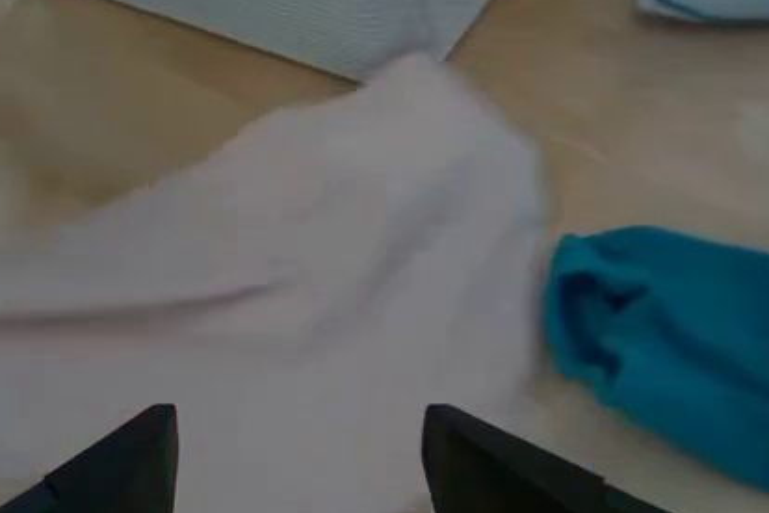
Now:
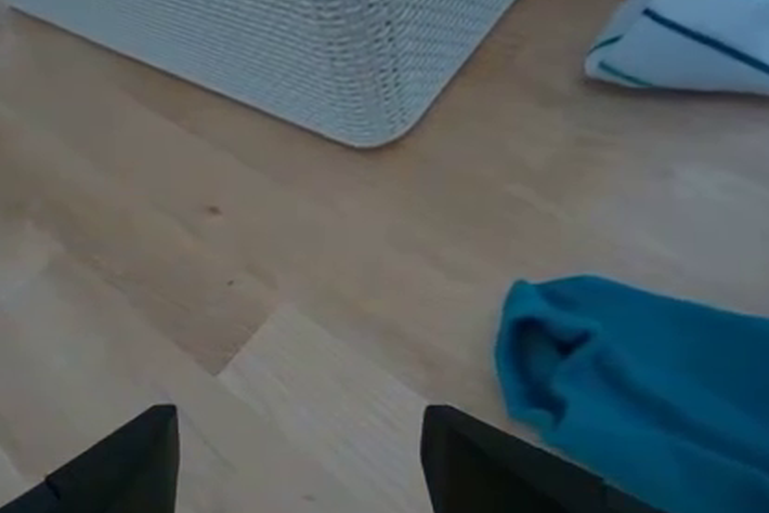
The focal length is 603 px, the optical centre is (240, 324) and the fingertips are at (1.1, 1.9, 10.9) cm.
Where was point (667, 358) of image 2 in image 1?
[728, 311]
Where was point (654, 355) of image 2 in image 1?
[714, 309]
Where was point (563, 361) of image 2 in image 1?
[617, 316]
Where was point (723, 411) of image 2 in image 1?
out of view
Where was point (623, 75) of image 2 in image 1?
[682, 8]
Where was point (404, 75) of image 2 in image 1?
[430, 10]
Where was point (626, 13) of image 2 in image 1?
out of view
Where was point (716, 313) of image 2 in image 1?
out of view
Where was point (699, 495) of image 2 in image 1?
[762, 449]
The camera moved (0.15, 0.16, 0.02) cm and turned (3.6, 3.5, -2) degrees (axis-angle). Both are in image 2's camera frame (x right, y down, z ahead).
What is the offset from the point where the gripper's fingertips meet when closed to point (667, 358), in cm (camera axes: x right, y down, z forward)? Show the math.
Match in image 1: (728, 311)
Lens distortion: small
Without the rotation = (728, 311) rotated by (-3.6, -3.5, 2) degrees = (670, 364)
Shift in y = 364 - 358 = 6 px, too small to triangulate
Depth ≈ 18.8 cm
Right of the camera ≈ 13.5 cm
Down from the camera ≈ 1.1 cm
From the fingertips = (right, down, depth) - fingertips = (13.5, 1.1, 18.8) - (1.1, 1.9, 10.9) = (12.4, -0.8, 7.9) cm
Between the fingers? no
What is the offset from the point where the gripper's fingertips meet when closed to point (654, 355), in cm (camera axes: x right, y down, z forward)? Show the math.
Match in image 1: (714, 309)
Lens distortion: small
Without the rotation = (714, 309) rotated by (-3.6, -3.5, 2) degrees = (657, 362)
Shift in y = 362 - 355 = 7 px, too small to triangulate
Depth ≈ 19.0 cm
Right of the camera ≈ 13.2 cm
Down from the camera ≈ 1.0 cm
From the fingertips = (right, down, depth) - fingertips = (13.2, 1.0, 19.0) - (1.1, 1.9, 10.9) = (12.1, -0.9, 8.1) cm
Between the fingers? no
